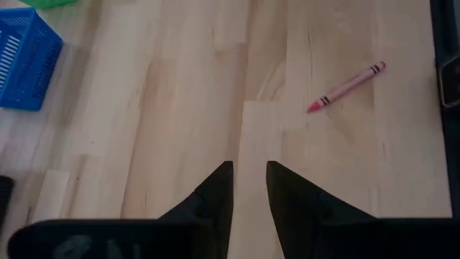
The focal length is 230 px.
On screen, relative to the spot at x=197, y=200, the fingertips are higher.
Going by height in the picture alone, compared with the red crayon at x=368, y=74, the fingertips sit lower.
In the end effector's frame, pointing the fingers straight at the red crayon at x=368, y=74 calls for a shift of 136 millimeters to the right and 29 millimeters up.
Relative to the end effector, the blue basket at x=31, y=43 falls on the left.
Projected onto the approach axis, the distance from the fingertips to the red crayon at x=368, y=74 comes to 158 millimeters.
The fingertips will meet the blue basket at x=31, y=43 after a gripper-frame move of 295 millimeters to the left, 61 millimeters up and 252 millimeters forward.
